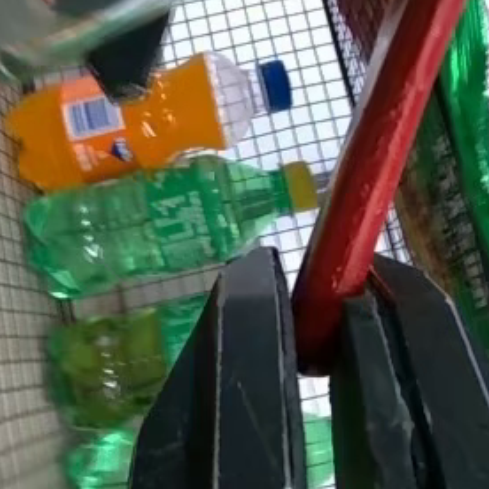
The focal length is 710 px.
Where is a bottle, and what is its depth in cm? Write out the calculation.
Pixel: (78, 140)
Opposite edges: (20, 144), (289, 87)
Span in pixels = sqrt((289 - 20)^2 + (144 - 87)^2) = 275 px
True span ≈ 16.2 cm
Distance = focal length * true span / span in pixels = 710 * 16.2 / 275 = 41.8 cm
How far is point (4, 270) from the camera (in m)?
0.36
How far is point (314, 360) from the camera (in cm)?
8.3
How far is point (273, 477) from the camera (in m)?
0.06
